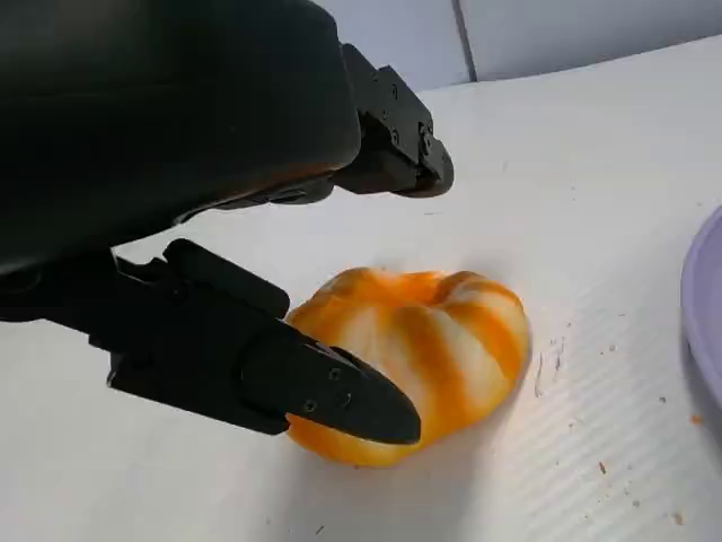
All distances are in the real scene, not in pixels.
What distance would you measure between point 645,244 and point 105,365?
346mm

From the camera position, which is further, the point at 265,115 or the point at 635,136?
the point at 635,136

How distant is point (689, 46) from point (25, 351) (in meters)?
0.60

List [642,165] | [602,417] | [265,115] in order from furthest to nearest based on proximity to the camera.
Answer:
[642,165] → [602,417] → [265,115]

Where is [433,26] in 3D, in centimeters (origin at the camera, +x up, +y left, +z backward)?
(23.4, -6.3, -41.8)

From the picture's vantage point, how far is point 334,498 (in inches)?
6.95

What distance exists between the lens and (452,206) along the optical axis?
0.30 m

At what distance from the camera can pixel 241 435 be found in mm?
218

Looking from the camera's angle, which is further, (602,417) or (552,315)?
(552,315)

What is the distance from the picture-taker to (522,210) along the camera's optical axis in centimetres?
27.0

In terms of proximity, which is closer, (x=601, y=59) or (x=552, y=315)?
(x=552, y=315)

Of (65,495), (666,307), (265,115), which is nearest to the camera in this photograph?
(265,115)

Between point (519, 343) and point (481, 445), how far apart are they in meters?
0.04

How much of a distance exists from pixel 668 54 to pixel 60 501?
506 mm

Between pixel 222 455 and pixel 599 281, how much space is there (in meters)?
0.20

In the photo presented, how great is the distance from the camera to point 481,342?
0.549ft

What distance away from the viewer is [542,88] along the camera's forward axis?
0.38 m

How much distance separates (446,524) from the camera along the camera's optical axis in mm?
154

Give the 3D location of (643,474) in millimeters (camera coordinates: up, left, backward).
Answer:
(-66, -90, -144)

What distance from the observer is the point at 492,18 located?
1.289ft

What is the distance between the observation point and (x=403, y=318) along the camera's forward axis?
16.8 centimetres

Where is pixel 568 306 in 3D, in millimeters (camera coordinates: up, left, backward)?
(-16, -93, -205)

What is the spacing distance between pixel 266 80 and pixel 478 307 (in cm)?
13.1
